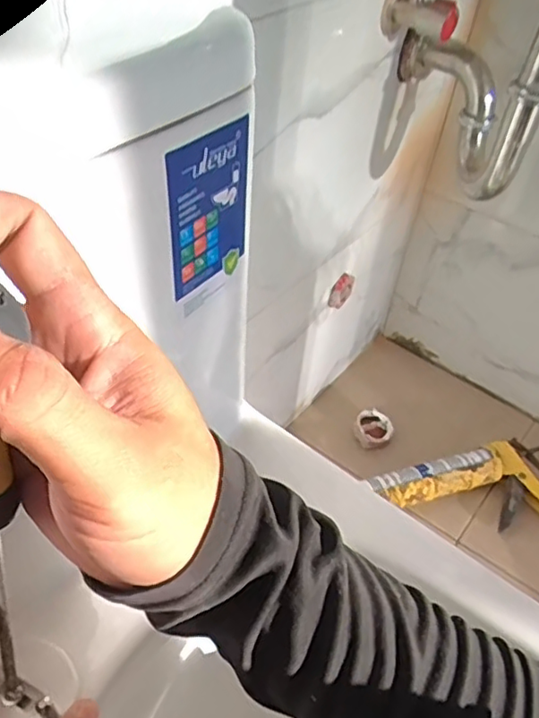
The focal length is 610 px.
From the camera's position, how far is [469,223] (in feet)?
3.026

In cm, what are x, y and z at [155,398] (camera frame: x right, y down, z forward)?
(-3.4, 1.2, 17.9)

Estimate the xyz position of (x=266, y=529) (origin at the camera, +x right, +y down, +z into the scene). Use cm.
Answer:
(-0.1, 5.6, 19.8)

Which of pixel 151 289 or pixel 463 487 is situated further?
pixel 463 487

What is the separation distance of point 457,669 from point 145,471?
157mm

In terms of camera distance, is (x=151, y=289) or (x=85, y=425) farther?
(x=151, y=289)

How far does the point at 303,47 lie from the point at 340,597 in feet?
1.500

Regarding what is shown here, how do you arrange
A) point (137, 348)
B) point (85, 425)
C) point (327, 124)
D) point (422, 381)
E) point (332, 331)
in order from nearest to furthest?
point (85, 425) → point (137, 348) → point (327, 124) → point (332, 331) → point (422, 381)

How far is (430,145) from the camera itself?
34.27 inches

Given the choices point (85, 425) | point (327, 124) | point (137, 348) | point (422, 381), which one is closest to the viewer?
point (85, 425)

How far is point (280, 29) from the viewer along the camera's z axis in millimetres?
490

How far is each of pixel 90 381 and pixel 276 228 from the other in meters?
0.475

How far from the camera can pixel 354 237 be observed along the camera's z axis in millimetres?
807

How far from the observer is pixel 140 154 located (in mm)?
257

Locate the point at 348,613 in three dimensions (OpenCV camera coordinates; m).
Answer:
(0.028, 0.092, 0.216)

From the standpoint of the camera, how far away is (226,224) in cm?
32.7

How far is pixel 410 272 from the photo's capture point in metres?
1.031

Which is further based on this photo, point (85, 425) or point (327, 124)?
point (327, 124)

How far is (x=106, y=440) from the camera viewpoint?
0.154 meters

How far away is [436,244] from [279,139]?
486 mm

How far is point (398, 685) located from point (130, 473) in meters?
0.136

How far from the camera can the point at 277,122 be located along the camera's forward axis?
539mm

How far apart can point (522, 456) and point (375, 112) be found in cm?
54.1
